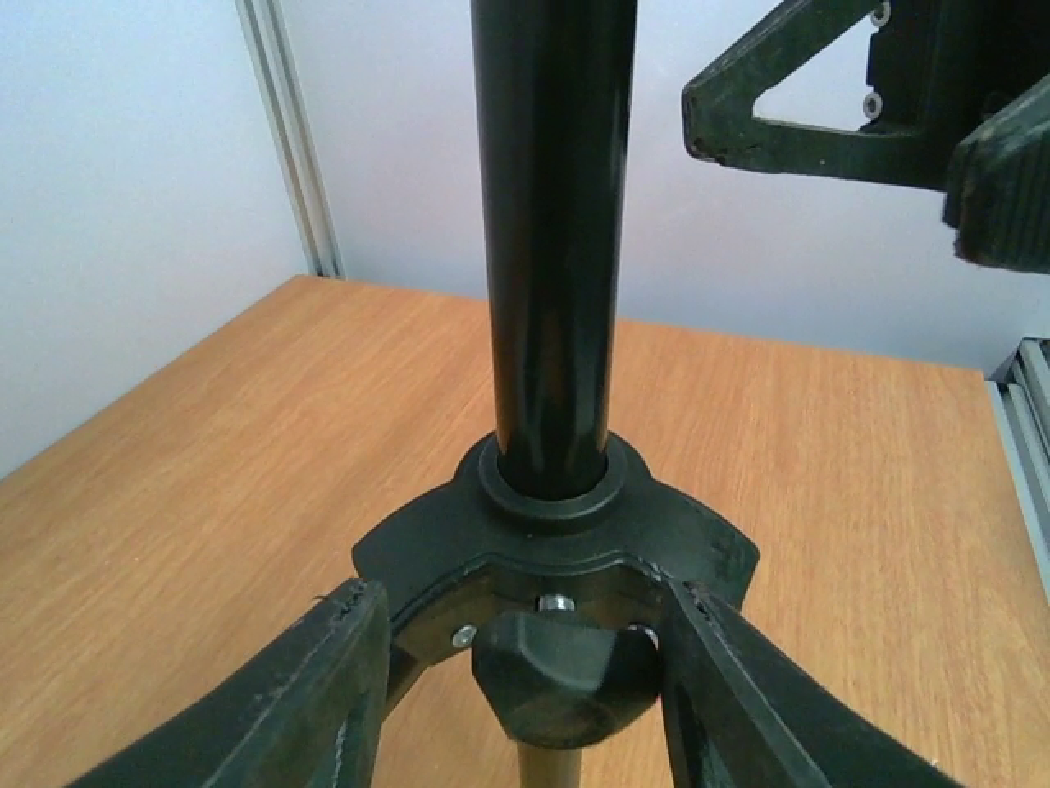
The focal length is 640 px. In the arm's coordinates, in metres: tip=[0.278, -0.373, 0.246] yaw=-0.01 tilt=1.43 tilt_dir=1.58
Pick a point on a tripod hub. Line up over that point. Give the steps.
Tripod hub: pixel (560, 527)
Going straight down, the gripper lands at: (523, 616)
Gap right in the image: about 0.006 m
Gap up in the image: about 0.016 m
Image right, in the arm's axes = (cos(yaw), sin(yaw)) = (cos(-0.01), sin(-0.01)) = (1.000, -0.010)
Image up, in the arm's axes = (-sin(yaw), cos(yaw)) = (0.010, 1.000)
Move = gap right * image right + gap up * image up = 0.006 * (1.000, -0.010) + 0.016 * (0.010, 1.000) = (0.006, 0.016) m
Goal = tip + move = (0.278, -0.373) + (0.006, 0.016) = (0.284, -0.357) m
Length of the move = sqrt(0.006^2 + 0.016^2) = 0.017 m
Lined up already (within 0.02 m)? 0.017 < 0.02, so yes
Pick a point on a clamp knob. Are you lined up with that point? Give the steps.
Clamp knob: pixel (560, 680)
Going straight down, the gripper lands at: (523, 616)
Gap right in the image: about 0.005 m
Gap up in the image: about -0.010 m
Image right, in the arm's axes = (cos(yaw), sin(yaw)) = (cos(-0.01), sin(-0.01)) = (1.000, -0.010)
Image up, in the arm's axes = (-sin(yaw), cos(yaw)) = (0.010, 1.000)
Move = gap right * image right + gap up * image up = 0.005 * (1.000, -0.010) + (-0.010) * (0.010, 1.000) = (0.005, -0.010) m
Goal = tip + move = (0.278, -0.373) + (0.005, -0.010) = (0.283, -0.383) m
Length of the move = sqrt(0.005^2 + (-0.010)^2) = 0.011 m
Lined up (within 0.02 m)? 0.011 < 0.02, so yes
